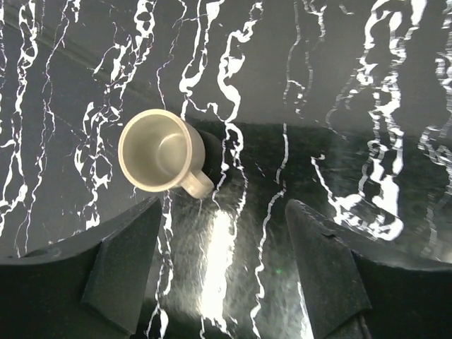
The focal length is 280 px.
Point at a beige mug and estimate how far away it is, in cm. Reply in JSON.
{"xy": [160, 150], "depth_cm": 26.8}
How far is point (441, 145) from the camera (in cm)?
21.5
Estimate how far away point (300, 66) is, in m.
0.246
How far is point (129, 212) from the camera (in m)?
0.116
